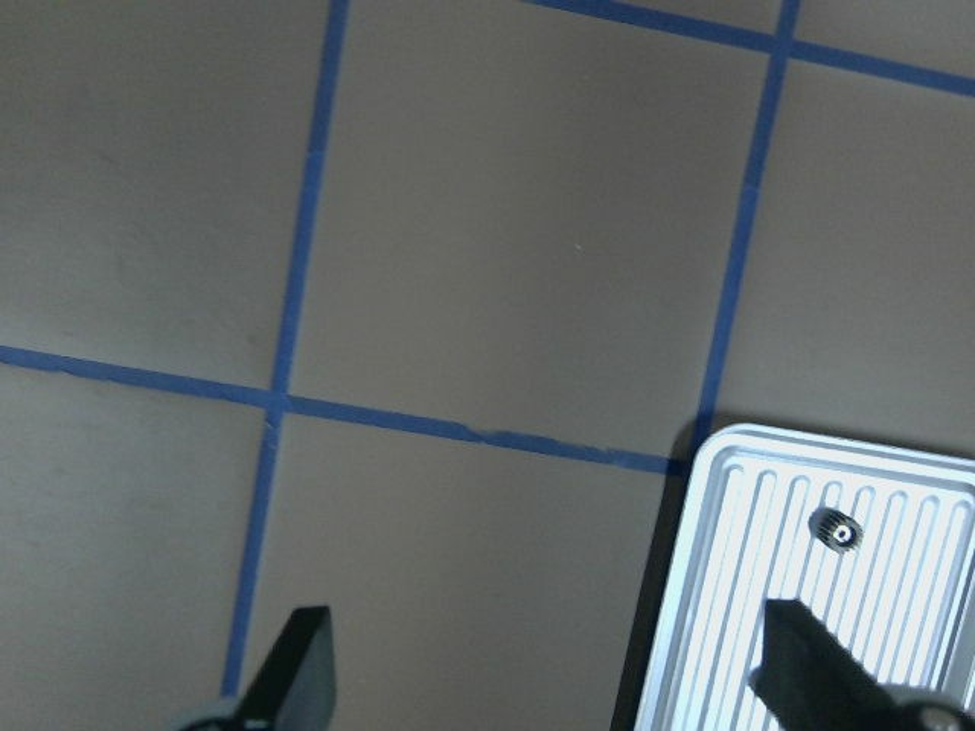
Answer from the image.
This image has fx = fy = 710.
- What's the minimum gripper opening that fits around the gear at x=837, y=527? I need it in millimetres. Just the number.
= 21
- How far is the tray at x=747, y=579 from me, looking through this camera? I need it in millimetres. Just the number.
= 417
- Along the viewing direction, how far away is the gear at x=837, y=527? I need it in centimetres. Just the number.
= 41.0
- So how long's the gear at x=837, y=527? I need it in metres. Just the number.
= 0.032
